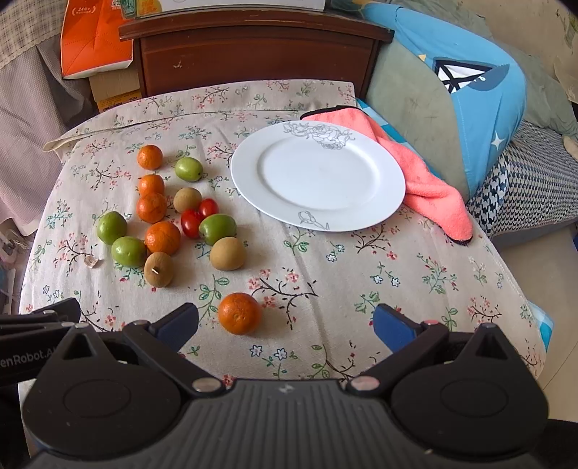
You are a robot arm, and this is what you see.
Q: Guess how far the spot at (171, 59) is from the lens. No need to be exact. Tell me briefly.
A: Somewhere near 14 in.
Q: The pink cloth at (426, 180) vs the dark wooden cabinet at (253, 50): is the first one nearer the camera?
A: yes
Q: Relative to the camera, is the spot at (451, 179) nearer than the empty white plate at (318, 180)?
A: no
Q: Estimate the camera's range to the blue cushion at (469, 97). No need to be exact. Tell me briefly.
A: About 11 in.
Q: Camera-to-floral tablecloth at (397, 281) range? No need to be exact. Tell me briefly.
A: Somewhere near 9 in.
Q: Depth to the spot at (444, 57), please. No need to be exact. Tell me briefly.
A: About 11 in from the camera.
